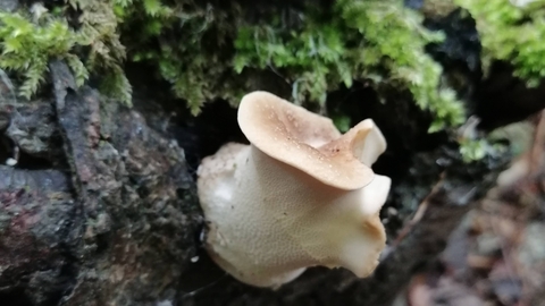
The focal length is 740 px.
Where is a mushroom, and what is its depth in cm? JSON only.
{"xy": [293, 194], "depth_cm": 18.1}
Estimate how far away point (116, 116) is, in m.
0.18
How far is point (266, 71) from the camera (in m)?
0.21
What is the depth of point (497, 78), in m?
0.22
